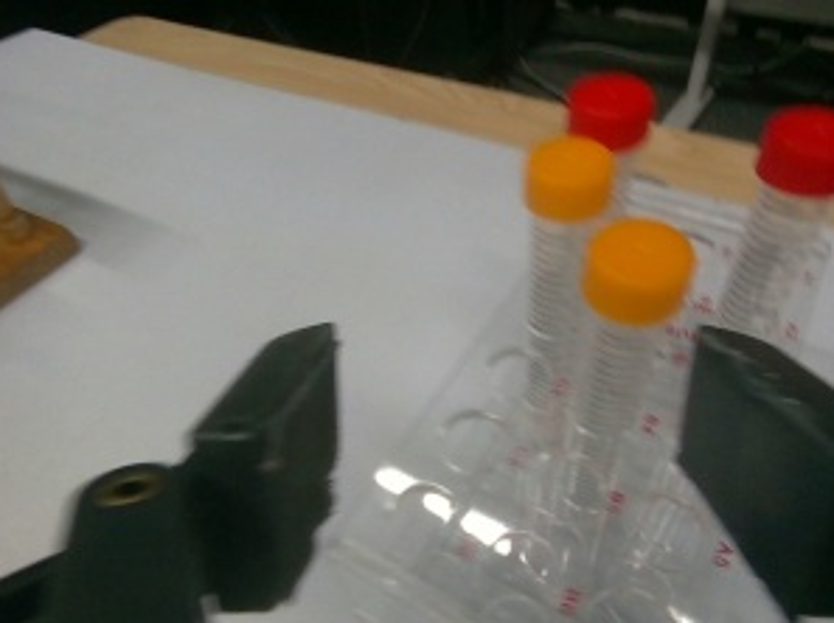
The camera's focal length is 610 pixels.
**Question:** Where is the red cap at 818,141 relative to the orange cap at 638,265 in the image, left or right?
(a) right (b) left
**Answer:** (a)

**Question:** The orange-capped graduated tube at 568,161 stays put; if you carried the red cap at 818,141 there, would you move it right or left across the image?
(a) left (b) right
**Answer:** (a)

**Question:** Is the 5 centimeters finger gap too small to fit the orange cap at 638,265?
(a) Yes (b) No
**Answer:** (b)

